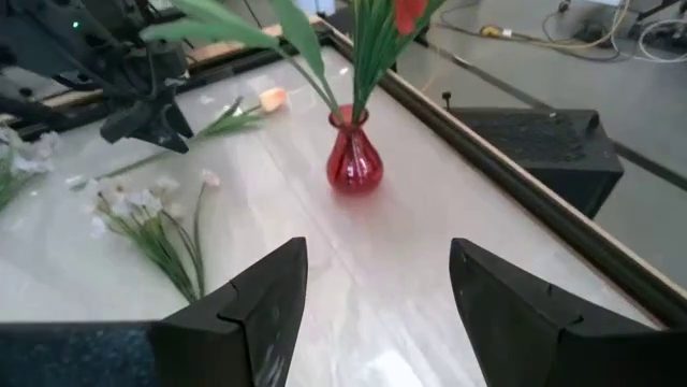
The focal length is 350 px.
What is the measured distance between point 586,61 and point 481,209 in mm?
2347

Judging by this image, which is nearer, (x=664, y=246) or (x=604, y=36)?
(x=664, y=246)

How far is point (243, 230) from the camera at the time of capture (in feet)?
1.333

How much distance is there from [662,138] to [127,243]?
2.136 metres

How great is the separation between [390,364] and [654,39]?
2896mm

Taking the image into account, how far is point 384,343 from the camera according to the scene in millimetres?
305

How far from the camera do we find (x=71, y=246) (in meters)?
0.413

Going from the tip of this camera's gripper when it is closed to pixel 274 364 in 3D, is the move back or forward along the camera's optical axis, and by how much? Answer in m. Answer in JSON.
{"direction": "back", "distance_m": 0.035}

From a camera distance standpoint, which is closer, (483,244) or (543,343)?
(543,343)

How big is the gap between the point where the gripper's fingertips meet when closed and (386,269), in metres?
0.253

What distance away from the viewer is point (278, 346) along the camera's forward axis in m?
0.077

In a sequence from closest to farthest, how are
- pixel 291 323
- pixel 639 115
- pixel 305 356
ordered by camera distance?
pixel 291 323, pixel 305 356, pixel 639 115

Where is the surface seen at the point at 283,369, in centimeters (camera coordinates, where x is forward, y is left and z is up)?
(8.2, 1.5, -4.2)

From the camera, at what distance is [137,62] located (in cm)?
37.5

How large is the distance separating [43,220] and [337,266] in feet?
1.306

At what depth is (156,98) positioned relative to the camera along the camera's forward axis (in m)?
0.399

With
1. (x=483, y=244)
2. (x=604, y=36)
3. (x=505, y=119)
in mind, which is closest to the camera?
(x=483, y=244)

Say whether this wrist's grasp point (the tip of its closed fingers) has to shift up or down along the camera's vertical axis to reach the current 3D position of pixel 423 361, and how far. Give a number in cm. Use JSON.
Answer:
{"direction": "down", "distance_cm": 12.2}

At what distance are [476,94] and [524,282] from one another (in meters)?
2.121

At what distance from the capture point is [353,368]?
11.56 inches

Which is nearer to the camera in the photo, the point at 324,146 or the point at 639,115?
the point at 324,146

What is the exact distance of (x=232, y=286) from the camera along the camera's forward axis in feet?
0.232

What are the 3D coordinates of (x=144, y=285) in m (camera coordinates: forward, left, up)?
(0.368, 0.219, -0.097)

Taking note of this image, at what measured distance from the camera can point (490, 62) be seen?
87.00 inches

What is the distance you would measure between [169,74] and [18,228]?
0.285 metres

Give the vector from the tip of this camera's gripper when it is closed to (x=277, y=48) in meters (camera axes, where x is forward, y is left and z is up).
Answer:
(0.193, 0.073, 0.146)

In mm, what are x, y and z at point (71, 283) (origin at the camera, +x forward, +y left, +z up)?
(378, 306, -97)
